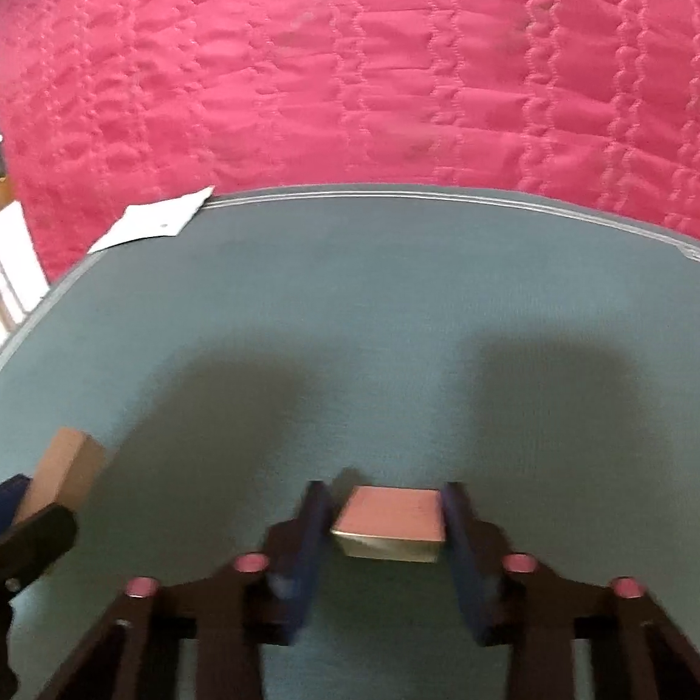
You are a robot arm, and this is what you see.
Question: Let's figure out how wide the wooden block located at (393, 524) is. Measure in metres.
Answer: around 0.031 m

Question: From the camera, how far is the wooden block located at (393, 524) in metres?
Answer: around 0.104 m

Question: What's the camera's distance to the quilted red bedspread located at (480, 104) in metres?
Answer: around 0.292 m

